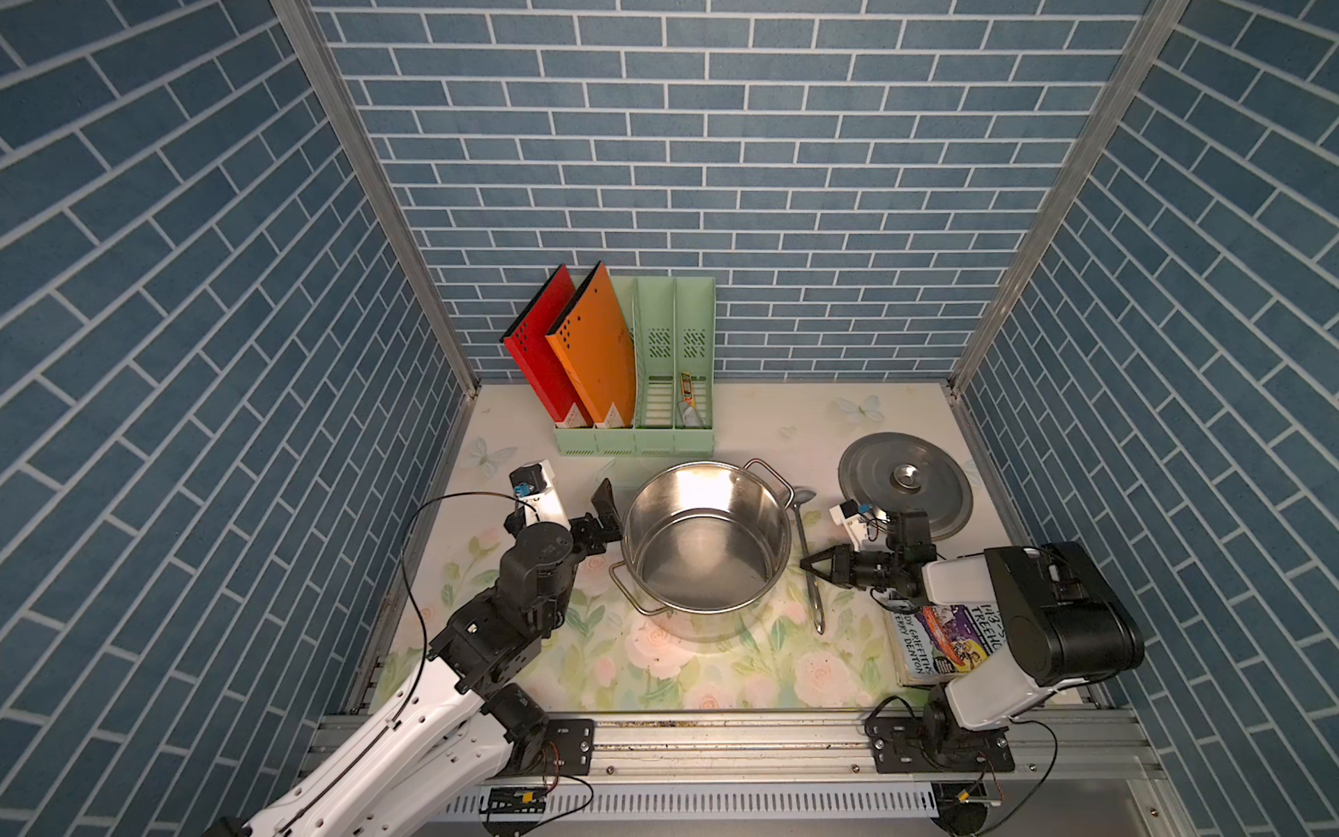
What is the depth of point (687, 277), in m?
1.045
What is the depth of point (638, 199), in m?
0.924
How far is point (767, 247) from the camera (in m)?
0.996
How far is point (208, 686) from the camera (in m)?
0.587
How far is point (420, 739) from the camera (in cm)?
45.9
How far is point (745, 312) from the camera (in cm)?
111.2
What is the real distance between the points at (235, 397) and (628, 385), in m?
0.648
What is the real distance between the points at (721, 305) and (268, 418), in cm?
78.2
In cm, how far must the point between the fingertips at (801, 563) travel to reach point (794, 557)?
3.0
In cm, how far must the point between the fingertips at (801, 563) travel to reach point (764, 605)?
10.9
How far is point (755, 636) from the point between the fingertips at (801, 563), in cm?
15.1
